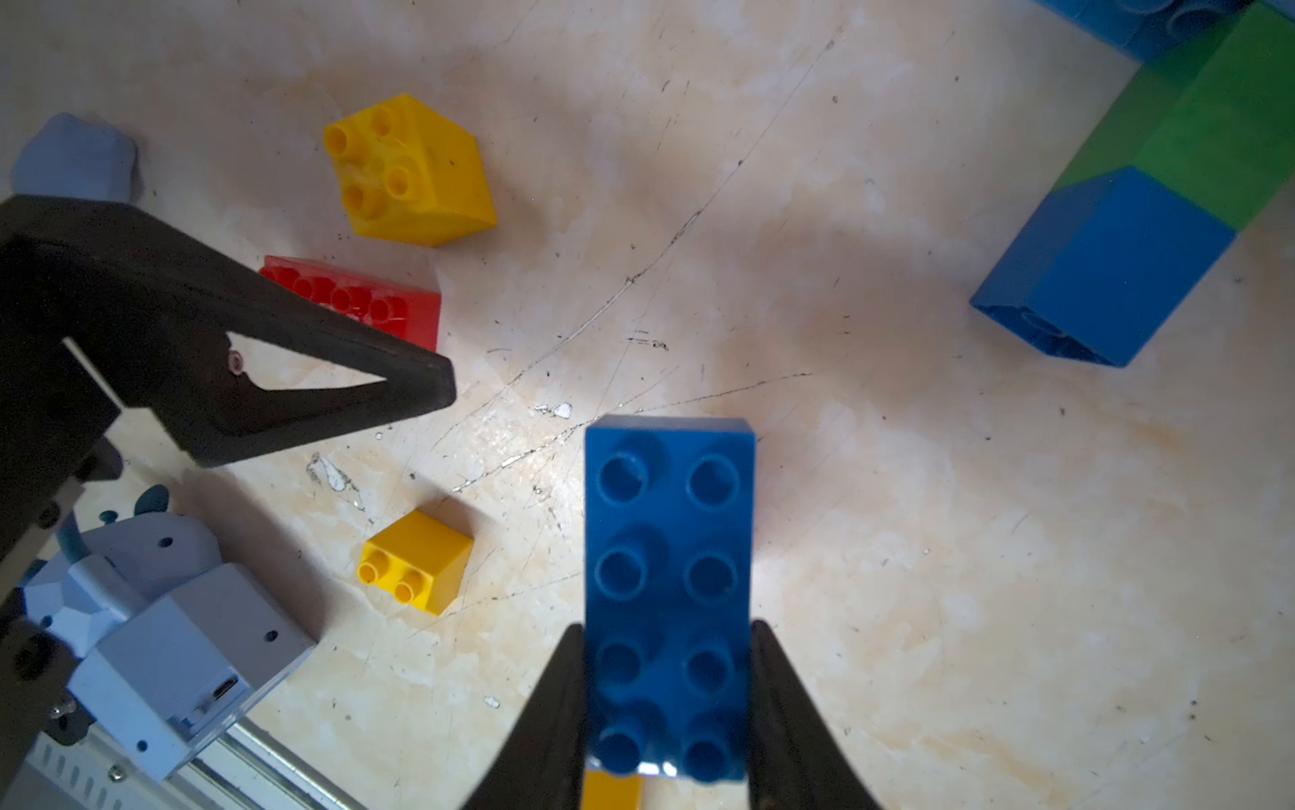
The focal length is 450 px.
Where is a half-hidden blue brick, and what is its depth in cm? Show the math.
Position in the image: (668, 470)
Edge pixels: (586, 596), (748, 601)
Apparent span = sqrt((748 - 586)^2 + (601 - 596)^2) = 162 px
True span ≈ 3.0 cm
Distance = focal length * true span / apparent span = 450 * 3.0 / 162 = 8.3 cm
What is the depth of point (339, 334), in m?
0.11
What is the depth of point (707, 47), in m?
0.15
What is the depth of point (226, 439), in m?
0.13
